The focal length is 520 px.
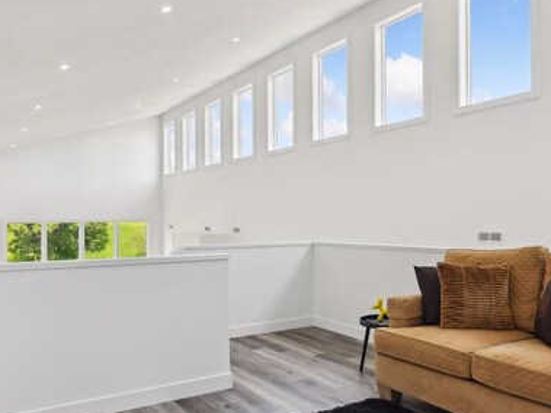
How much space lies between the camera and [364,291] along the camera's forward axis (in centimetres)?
502

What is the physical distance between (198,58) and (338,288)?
354 cm

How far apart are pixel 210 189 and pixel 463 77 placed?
5741 millimetres

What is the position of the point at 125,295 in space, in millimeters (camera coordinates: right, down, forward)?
(-925, 553, 3212)

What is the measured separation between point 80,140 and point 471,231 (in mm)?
9219

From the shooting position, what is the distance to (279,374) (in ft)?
12.8

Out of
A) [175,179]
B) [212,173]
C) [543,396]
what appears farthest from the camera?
[175,179]

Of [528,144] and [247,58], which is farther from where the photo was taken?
[247,58]

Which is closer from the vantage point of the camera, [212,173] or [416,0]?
[416,0]

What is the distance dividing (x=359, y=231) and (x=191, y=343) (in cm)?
296

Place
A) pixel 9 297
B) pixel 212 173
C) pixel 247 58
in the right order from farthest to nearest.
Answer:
1. pixel 212 173
2. pixel 247 58
3. pixel 9 297

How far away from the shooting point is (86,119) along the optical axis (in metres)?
9.60

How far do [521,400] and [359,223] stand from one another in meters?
3.51

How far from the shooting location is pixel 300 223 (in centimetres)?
703

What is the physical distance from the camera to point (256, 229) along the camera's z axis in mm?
8102

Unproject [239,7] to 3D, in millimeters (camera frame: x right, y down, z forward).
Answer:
(-350, -1906, 5076)

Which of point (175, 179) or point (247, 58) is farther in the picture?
point (175, 179)

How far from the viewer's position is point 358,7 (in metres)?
6.06

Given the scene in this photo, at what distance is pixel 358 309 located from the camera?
5.08 meters

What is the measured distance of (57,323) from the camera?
2989 millimetres

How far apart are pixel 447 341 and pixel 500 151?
2.18m

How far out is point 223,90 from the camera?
9.27 m

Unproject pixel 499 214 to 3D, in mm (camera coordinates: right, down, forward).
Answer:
(1903, 70, 4444)
